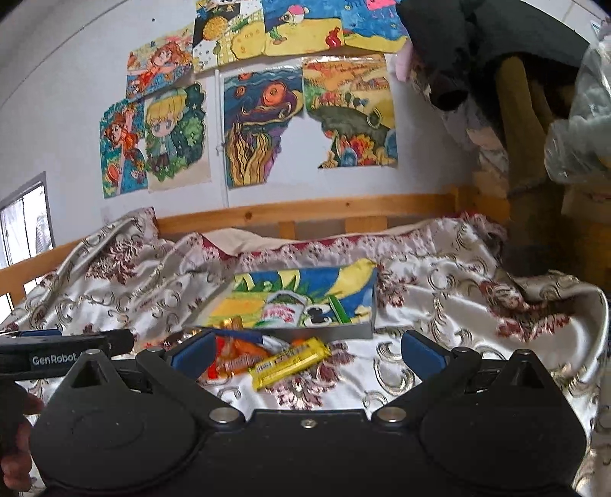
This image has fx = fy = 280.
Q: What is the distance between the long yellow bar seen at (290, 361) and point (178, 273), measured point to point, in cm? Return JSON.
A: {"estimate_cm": 48}
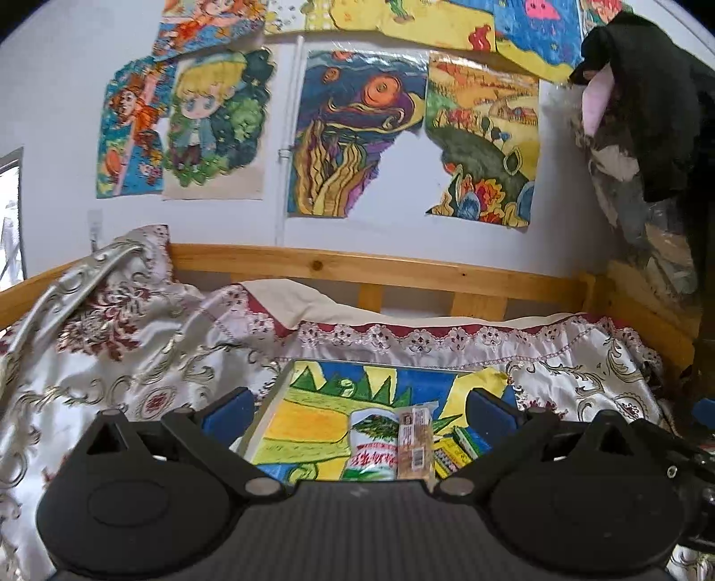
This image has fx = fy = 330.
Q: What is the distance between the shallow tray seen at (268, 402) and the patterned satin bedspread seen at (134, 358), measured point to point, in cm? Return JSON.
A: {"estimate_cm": 23}
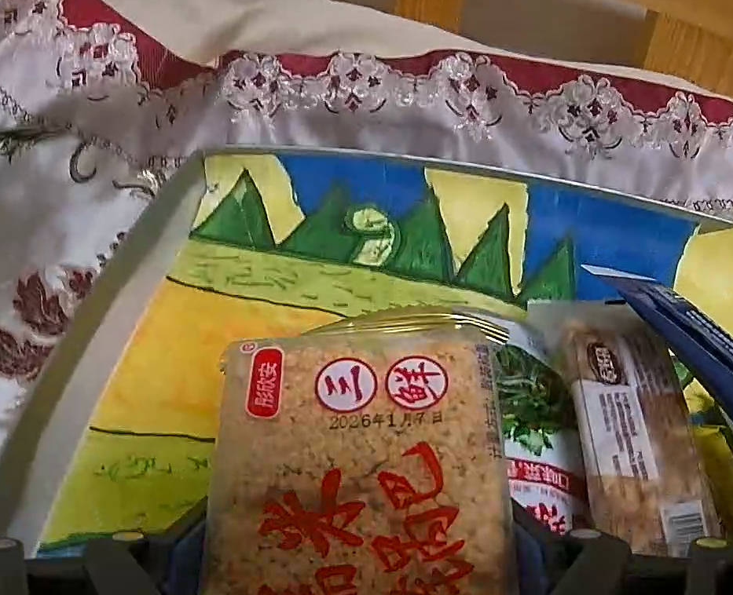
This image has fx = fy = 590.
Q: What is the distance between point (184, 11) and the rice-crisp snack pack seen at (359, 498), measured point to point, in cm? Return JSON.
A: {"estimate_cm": 32}
